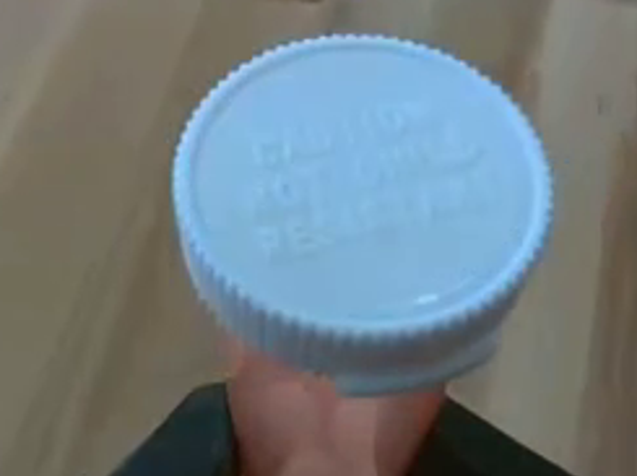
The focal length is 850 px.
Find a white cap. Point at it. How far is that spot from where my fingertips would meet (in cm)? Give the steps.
Where the fingertips would meet: pixel (336, 432), depth ≈ 11.0 cm
White cap: pixel (360, 172), depth ≈ 5.9 cm
Ahead = object depth - fingertip depth = 5.9 - 11.0 = -5.1 cm
Right of the fingertips ≈ -0.3 cm
Down from the fingertips ≈ -2.7 cm
Total distance = √(ahead² + right² + down²) = √((-5.1)² + (-0.3)² + (-2.7)²) = 5.8 cm
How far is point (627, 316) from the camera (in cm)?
25.7
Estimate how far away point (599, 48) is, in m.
0.313
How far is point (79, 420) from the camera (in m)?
0.245
